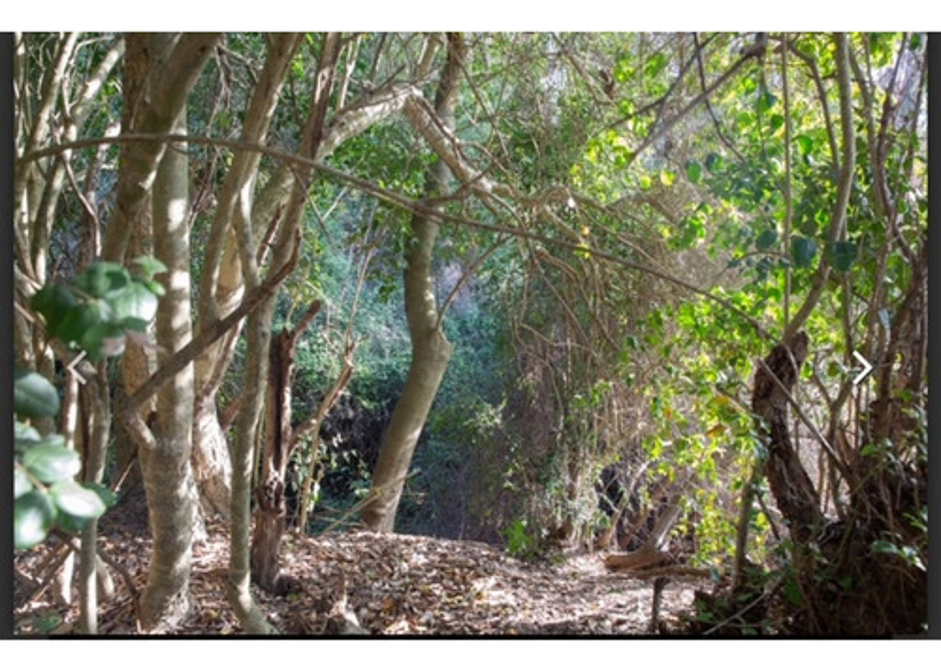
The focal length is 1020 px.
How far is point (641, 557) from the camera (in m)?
2.84
